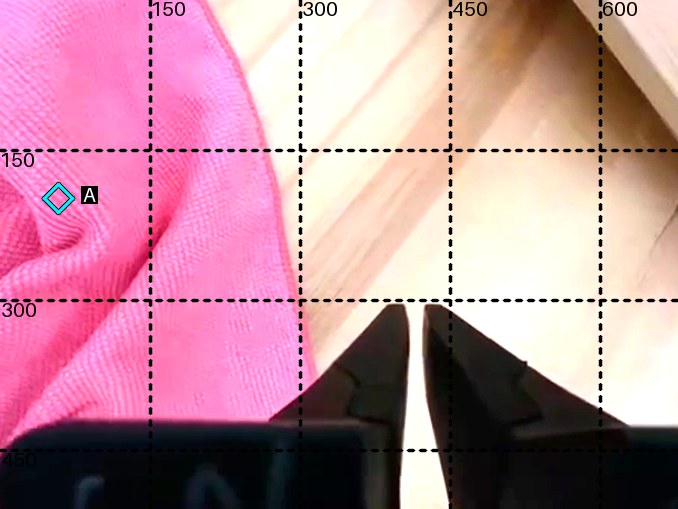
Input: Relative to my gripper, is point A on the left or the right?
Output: left
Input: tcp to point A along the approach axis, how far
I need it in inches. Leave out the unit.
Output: 1.1
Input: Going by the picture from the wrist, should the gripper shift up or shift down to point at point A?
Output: up
